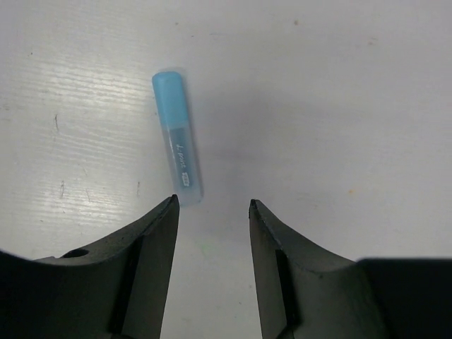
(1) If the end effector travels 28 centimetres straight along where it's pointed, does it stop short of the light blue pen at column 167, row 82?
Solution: No.
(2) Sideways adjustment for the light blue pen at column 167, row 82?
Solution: Left 1.7 inches.
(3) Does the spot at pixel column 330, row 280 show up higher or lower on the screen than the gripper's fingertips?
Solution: Lower.
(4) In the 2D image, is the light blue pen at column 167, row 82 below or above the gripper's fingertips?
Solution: Above.
